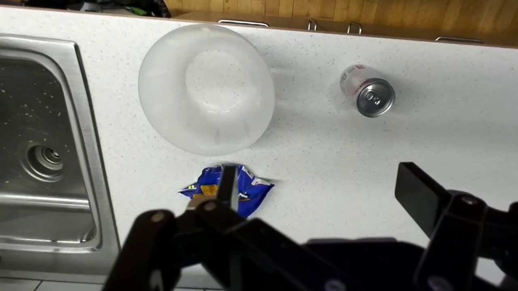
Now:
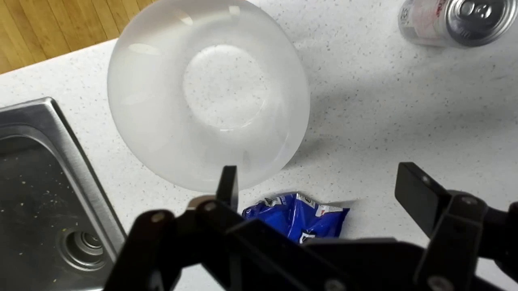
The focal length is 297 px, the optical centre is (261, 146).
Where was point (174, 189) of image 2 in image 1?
[154, 139]
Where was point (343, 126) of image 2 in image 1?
[287, 131]
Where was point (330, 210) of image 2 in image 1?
[261, 182]
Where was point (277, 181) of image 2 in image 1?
[232, 154]
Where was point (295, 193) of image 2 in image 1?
[242, 165]
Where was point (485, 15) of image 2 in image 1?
[376, 102]
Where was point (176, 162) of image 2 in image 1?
[169, 124]
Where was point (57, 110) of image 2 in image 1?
[77, 53]
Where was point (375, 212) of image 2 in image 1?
[290, 191]
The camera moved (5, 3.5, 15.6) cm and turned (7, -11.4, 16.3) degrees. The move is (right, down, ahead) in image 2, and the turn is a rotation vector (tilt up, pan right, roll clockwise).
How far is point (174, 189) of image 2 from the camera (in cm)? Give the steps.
In image 1: (154, 139)
Lens distortion: small
Corrected for the turn = (154, 139) rotated by (-7, 11.4, -16.3) degrees = (223, 196)
Disparity in x = 223 − 174 = 49 px
Pixels from centre = 223 − 261 = -38 px
Depth = (focal length × move right − pixels from centre × move ahead) / disparity = (297 × 5 − (-38) × 15.6) / 49 = (1485 − (-592.8)) / 49 = 2077.8 / 49 = 42.4 cm
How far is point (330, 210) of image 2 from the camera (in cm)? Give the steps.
In image 1: (261, 182)
Lens distortion: small
Corrected for the turn = (261, 182) rotated by (-7, 11.4, -16.3) degrees = (337, 210)
Disparity in x = 337 − 330 = 7 px, too small to triangulate
Depth ≈ 39.3 cm
